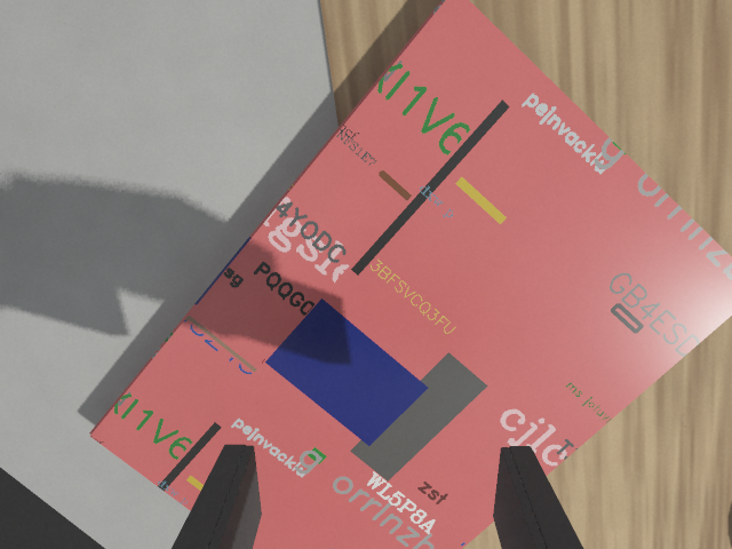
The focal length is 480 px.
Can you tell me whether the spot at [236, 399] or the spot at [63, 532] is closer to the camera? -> The spot at [236, 399].
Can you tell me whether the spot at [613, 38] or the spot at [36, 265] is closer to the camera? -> The spot at [613, 38].
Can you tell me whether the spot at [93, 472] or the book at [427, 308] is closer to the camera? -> The book at [427, 308].
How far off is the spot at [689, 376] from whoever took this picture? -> Roughly 0.180 meters.
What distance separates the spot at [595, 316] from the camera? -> Roughly 0.167 meters.
